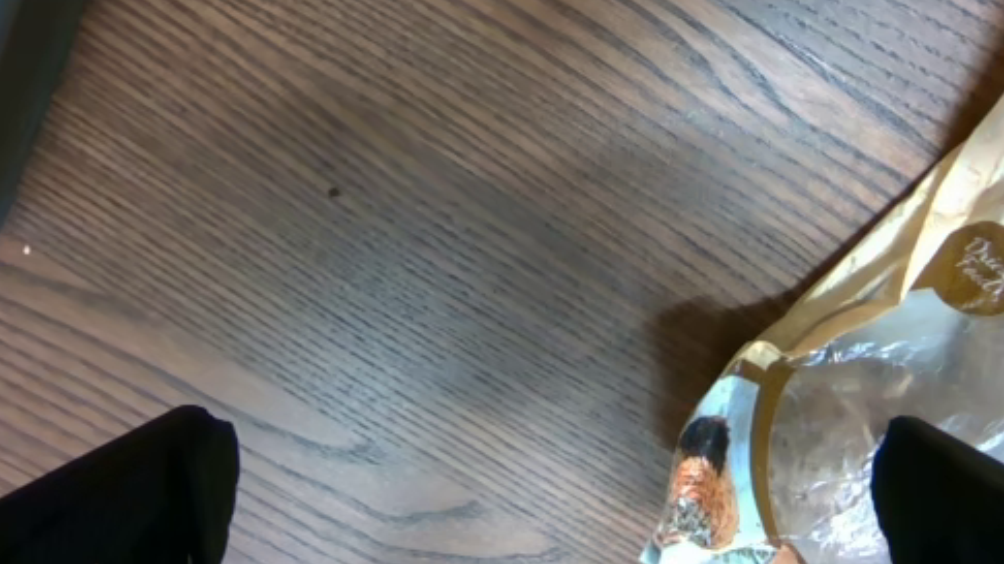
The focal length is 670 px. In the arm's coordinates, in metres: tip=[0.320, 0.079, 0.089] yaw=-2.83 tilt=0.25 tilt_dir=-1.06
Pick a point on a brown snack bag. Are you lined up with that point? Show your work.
Brown snack bag: pixel (996, 323)
Going straight down, the gripper lands at: (563, 256)
Offset right in the image ≈ 0.105 m
Offset up in the image ≈ -0.006 m
Image right, in the arm's axes = (cos(yaw), sin(yaw)) = (cos(-2.83), sin(-2.83)) = (-0.952, -0.307)
Image up, in the arm's axes = (-sin(yaw), cos(yaw)) = (0.307, -0.952)
Move = offset right · image right + offset up · image up = 0.105 · (-0.952, -0.307) + (-0.006) · (0.307, -0.952) = (-0.102, -0.027) m
Goal = tip + move = (0.320, 0.079) + (-0.102, -0.027) = (0.218, 0.052) m
Length of the move = √((-0.102)² + (-0.027)²) = 0.106 m
Lined up (within 0.02 m)? 0.106 ≥ 0.02, so no
